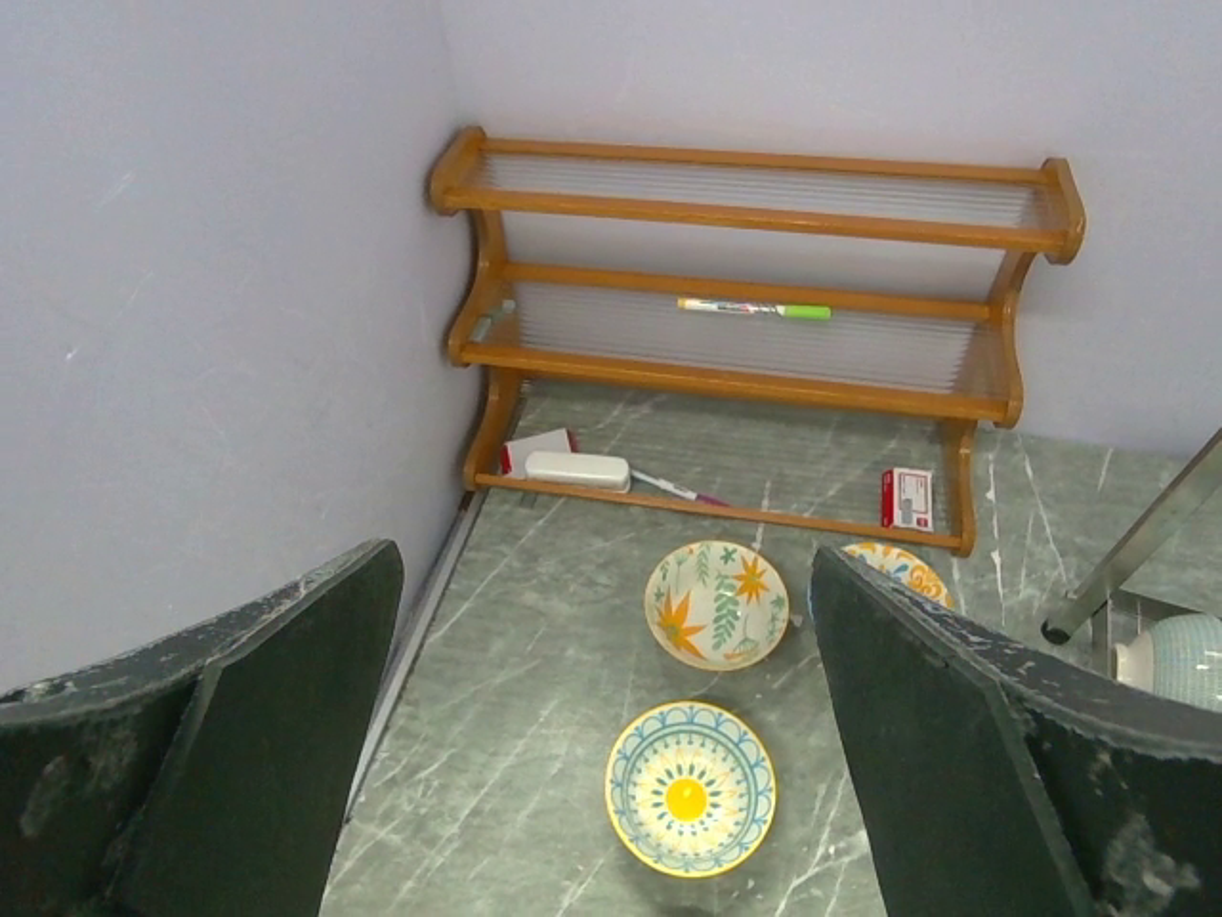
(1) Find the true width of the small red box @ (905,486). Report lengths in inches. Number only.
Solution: 1.8
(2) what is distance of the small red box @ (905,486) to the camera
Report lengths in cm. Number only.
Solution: 72.8
